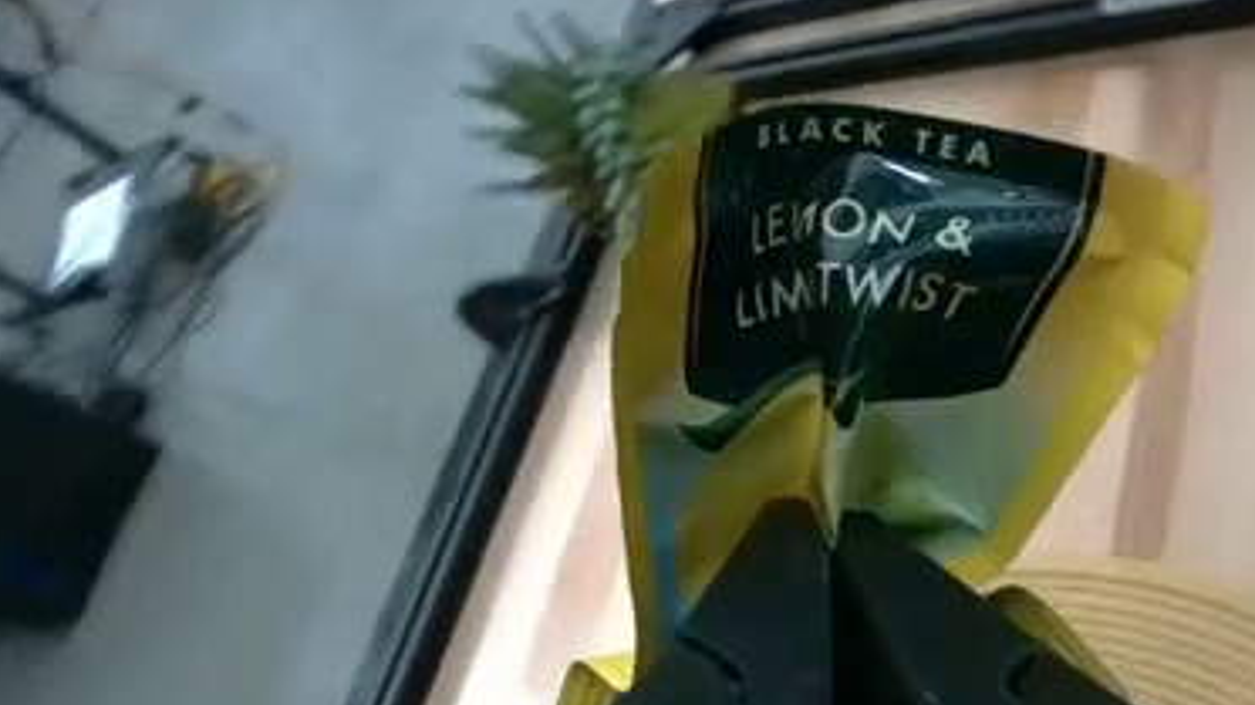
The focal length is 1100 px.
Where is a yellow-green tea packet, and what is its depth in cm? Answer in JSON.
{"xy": [905, 271], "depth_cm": 9.7}
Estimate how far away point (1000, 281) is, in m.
0.098
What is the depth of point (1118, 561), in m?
0.385
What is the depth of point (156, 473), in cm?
261.0
